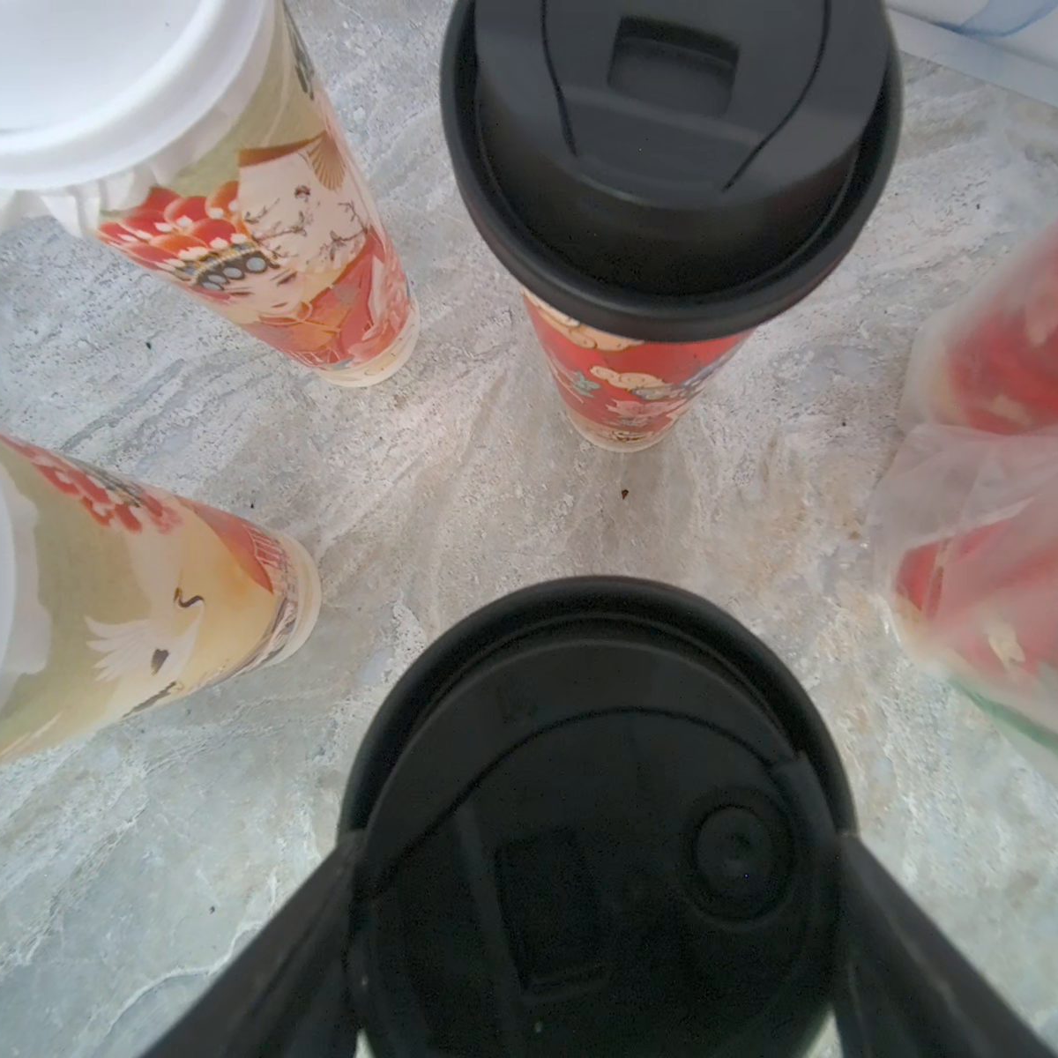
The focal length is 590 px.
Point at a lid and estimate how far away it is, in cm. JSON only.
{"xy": [671, 141], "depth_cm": 10.0}
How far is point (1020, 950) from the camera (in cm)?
26.6
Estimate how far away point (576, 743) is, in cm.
9.3
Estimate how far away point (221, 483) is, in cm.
27.2
